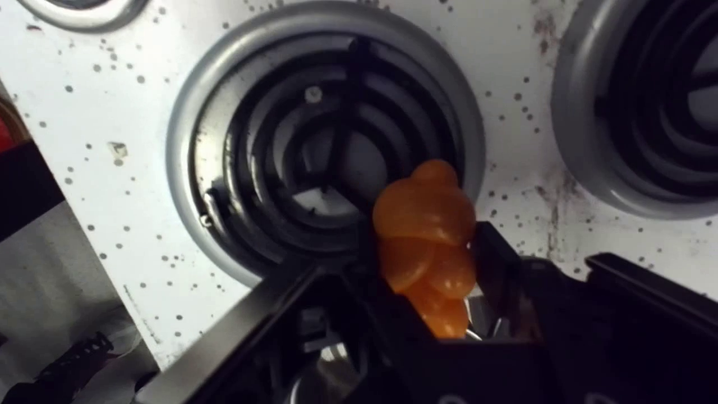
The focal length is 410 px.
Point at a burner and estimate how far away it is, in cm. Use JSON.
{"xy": [327, 100], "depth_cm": 16.1}
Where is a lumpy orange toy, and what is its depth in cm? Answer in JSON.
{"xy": [424, 216], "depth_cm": 14.9}
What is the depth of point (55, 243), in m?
0.824
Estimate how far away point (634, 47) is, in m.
0.160
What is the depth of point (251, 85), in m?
0.160
